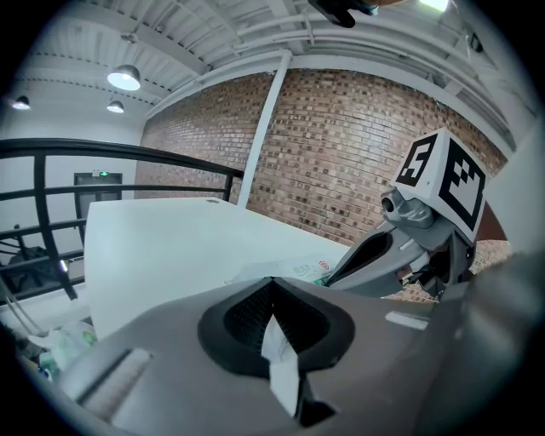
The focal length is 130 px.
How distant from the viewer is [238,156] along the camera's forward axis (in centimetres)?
139.8

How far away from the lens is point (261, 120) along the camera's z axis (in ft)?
3.470

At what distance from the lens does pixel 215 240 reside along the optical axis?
290mm

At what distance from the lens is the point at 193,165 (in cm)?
82.3

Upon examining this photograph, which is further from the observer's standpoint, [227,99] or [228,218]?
[227,99]

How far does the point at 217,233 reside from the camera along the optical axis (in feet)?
1.059

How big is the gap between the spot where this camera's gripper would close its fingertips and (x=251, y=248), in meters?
0.205

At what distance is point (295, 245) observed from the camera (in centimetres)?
38.2

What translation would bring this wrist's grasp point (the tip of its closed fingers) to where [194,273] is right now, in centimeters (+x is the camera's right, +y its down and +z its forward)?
(-13.4, 4.0, 6.7)

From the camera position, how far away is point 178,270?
16.9 cm

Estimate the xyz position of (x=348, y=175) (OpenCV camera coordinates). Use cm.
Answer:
(64.8, -34.3, 99.2)

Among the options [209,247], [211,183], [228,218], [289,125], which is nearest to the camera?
[209,247]

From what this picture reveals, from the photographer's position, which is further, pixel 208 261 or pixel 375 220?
pixel 375 220

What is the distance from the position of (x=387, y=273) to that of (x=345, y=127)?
1.329m

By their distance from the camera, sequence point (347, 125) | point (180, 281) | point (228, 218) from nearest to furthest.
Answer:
point (180, 281), point (228, 218), point (347, 125)

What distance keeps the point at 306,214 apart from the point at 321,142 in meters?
0.680

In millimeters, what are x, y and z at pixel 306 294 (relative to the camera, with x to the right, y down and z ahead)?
(21, 48, 71)

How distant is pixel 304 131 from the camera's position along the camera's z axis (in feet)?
3.559

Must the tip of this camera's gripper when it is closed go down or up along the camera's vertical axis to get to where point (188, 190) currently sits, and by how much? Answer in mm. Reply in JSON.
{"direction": "up", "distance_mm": 246}

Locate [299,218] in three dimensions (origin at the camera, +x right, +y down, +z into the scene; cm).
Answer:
(24.7, 2.7, 120.7)

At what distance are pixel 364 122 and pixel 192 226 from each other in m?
1.458

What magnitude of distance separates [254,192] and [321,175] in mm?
705

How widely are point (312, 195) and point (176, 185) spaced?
7.516ft

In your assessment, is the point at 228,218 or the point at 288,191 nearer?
the point at 228,218

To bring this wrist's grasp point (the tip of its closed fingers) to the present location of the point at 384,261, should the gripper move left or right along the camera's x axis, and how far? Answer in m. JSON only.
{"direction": "right", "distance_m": 0.081}

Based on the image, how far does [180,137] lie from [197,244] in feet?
8.828

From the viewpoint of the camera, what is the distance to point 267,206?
1.323m
